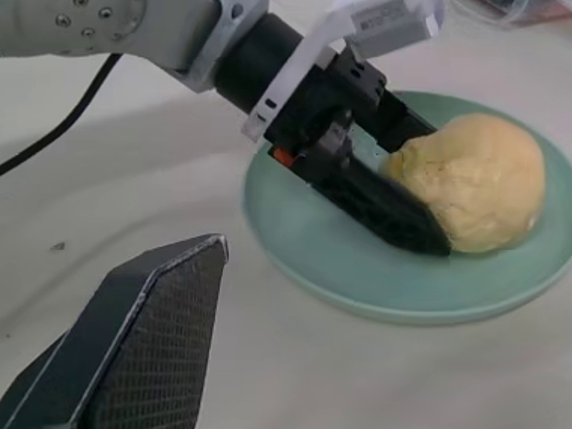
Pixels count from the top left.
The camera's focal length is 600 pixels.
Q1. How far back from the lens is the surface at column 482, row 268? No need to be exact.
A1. 309 millimeters

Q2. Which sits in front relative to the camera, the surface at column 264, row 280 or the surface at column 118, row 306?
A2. the surface at column 118, row 306

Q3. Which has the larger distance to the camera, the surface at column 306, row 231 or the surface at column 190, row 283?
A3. the surface at column 306, row 231

